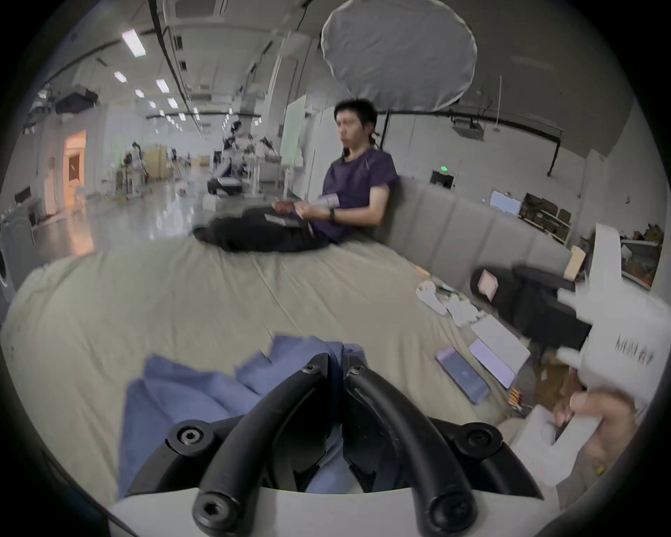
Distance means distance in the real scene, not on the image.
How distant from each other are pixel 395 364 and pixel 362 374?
0.35 metres

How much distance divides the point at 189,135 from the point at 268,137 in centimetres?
268.9

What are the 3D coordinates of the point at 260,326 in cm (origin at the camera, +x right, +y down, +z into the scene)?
(-16.1, 12.2, 39.9)

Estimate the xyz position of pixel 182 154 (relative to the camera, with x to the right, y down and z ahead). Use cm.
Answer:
(-470.4, -353.2, 423.7)

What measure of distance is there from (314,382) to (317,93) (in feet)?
23.33

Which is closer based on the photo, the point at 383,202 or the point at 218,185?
the point at 383,202

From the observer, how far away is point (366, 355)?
1.258ft

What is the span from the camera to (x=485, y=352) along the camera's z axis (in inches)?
16.32

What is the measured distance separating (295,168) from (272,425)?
14.152ft

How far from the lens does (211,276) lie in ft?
1.66

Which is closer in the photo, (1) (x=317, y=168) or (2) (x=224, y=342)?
(2) (x=224, y=342)

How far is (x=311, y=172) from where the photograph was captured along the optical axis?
3.29 m

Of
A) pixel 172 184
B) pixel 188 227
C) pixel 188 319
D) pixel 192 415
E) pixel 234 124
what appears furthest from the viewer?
pixel 172 184

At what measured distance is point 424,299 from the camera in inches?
23.30

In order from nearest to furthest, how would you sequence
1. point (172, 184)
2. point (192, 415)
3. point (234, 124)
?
point (192, 415)
point (234, 124)
point (172, 184)

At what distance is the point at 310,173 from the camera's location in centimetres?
331.4

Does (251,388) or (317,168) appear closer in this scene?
(251,388)

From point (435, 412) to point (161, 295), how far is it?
67.3cm

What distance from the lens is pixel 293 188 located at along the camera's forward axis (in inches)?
159.88

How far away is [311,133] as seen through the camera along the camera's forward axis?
10.361ft

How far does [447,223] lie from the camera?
0.68 m

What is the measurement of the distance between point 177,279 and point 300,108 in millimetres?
4065

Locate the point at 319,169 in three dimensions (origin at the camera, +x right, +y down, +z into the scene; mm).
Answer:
(-274, -1650, 3033)
